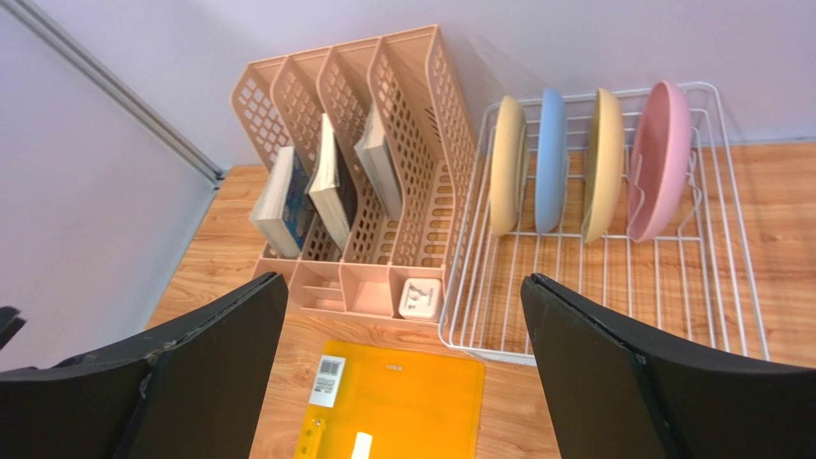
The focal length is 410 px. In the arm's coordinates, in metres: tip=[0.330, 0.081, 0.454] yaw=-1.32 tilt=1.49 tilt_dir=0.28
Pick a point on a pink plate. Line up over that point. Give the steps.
Pink plate: pixel (661, 150)
Going straight down, the gripper lands at: (529, 440)
Offset right in the picture ≈ 0.202 m
Offset up in the picture ≈ 0.253 m
Picture right, in the arm's axes = (cos(yaw), sin(yaw)) = (cos(-1.32), sin(-1.32)) = (0.248, -0.969)
Picture up, in the arm's axes = (-sin(yaw), cos(yaw)) = (0.969, 0.248)
Move = offset right × picture right + offset up × picture up = 0.202 × (0.248, -0.969) + 0.253 × (0.969, 0.248) = (0.295, -0.133) m
Goal = tip + move = (0.330, 0.081) + (0.295, -0.133) = (0.625, -0.052) m
Distance to move = √(0.295² + (-0.133)²) = 0.324 m
Already lined up (within 0.02 m)? 0.324 ≥ 0.02, so no
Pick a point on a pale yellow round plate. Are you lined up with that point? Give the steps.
Pale yellow round plate: pixel (511, 158)
Going straight down, the gripper lands at: (529, 440)
Offset right in the picture ≈ 0.046 m (as if seen from straight overhead; perspective puts the point's pixel left of the landing spot)
Offset up in the picture ≈ 0.307 m
Picture right, in the arm's axes = (cos(yaw), sin(yaw)) = (cos(-1.32), sin(-1.32)) = (0.248, -0.969)
Picture up, in the arm's axes = (-sin(yaw), cos(yaw)) = (0.969, 0.248)
Move = offset right × picture right + offset up × picture up = 0.046 × (0.248, -0.969) + 0.307 × (0.969, 0.248) = (0.309, 0.032) m
Goal = tip + move = (0.330, 0.081) + (0.309, 0.032) = (0.639, 0.113) m
Distance to move = √(0.309² + 0.032²) = 0.311 m
Lined up (within 0.02 m)? 0.311 ≥ 0.02, so no
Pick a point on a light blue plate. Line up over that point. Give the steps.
Light blue plate: pixel (551, 161)
Going straight down, the gripper lands at: (529, 440)
Offset right in the picture ≈ 0.088 m
Offset up in the picture ≈ 0.264 m
Picture right, in the arm's axes = (cos(yaw), sin(yaw)) = (cos(-1.32), sin(-1.32)) = (0.248, -0.969)
Picture up, in the arm's axes = (-sin(yaw), cos(yaw)) = (0.969, 0.248)
Move = offset right × picture right + offset up × picture up = 0.088 × (0.248, -0.969) + 0.264 × (0.969, 0.248) = (0.278, -0.020) m
Goal = tip + move = (0.330, 0.081) + (0.278, -0.020) = (0.608, 0.061) m
Distance to move = √(0.278² + (-0.020)²) = 0.279 m
Already lined up (within 0.02 m)? 0.279 ≥ 0.02, so no
